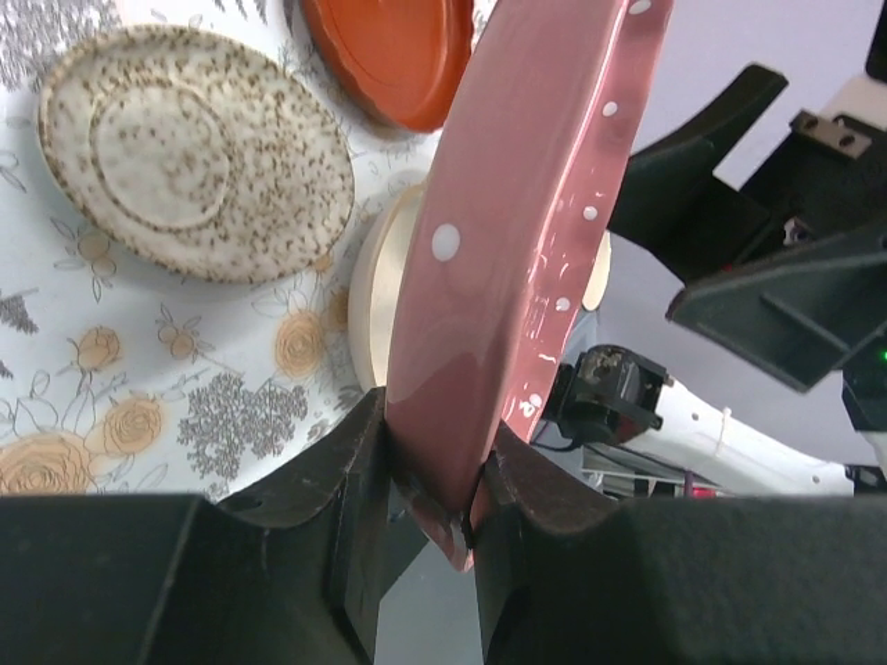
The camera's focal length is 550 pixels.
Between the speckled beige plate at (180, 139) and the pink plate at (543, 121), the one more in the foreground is the pink plate.
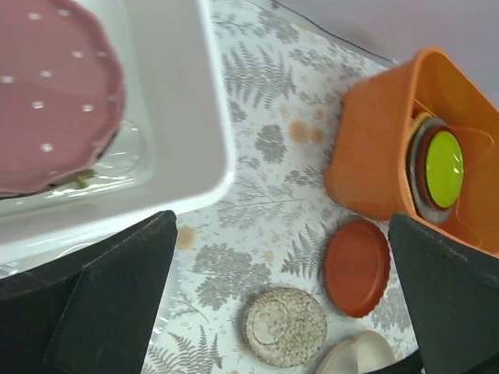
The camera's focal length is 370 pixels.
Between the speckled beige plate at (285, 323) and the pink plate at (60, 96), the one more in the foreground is the pink plate.
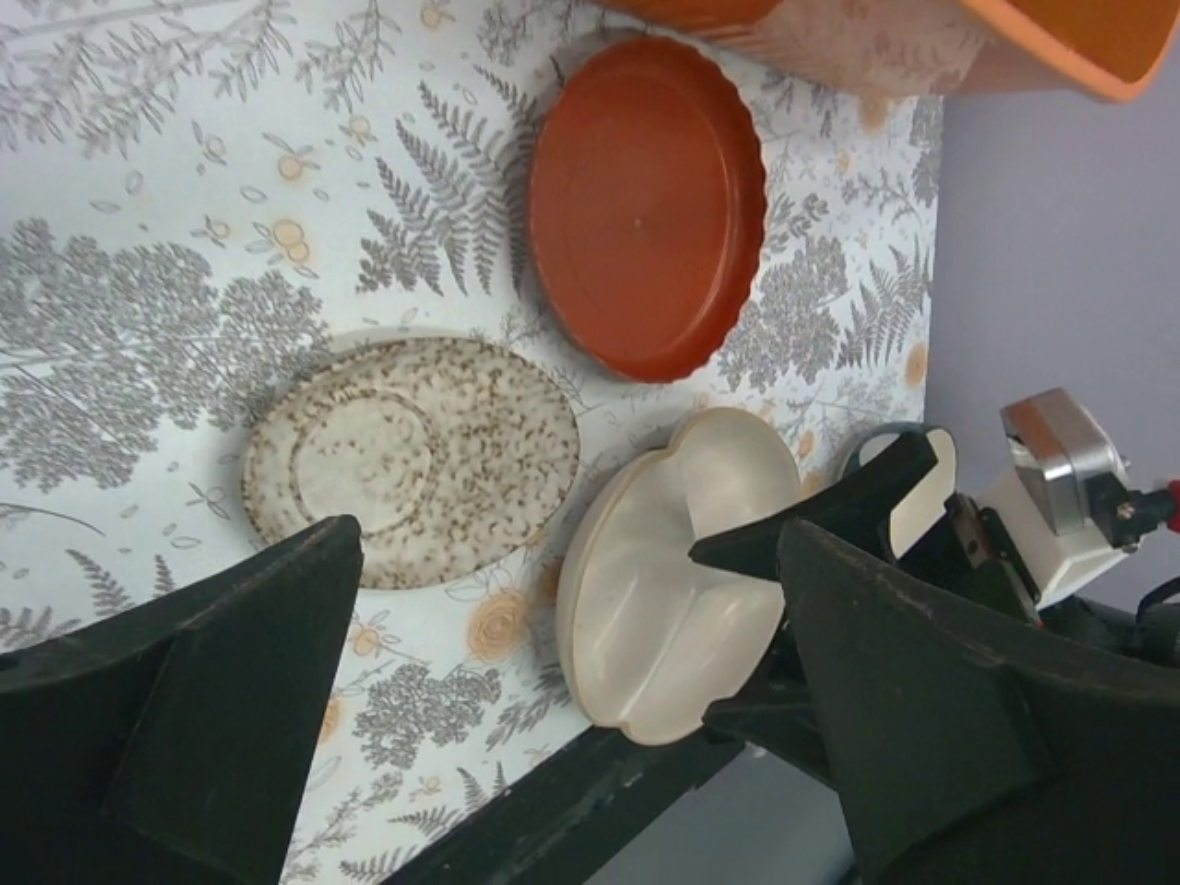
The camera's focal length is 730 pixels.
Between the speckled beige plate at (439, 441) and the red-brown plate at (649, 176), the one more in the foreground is the speckled beige plate.
